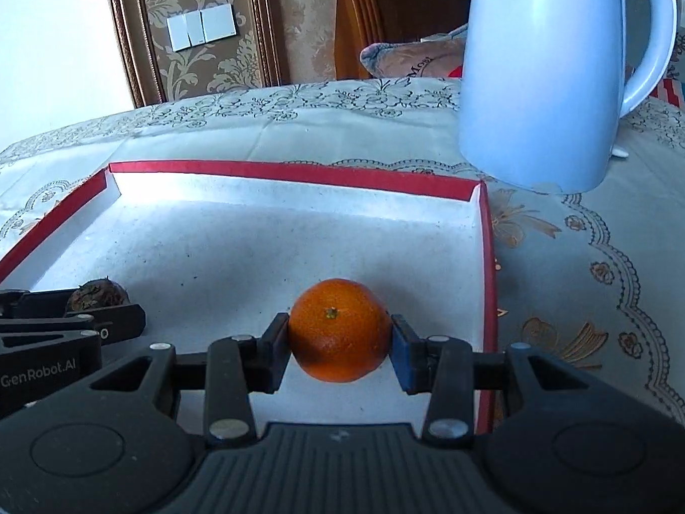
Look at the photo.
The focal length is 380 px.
Tell me how wide the tangerine is. (in inches) Digits only. 1.4
Give me the depth of the pale blue kettle. (in inches) Digits only. 8.7
How far apart are the pale blue kettle at [541, 53] and the tangerine at [338, 337] in real space, point to point, in inches? Digits only. 9.5
Along the viewing direction, how far away is the tangerine, in inches? Digits only. 4.8
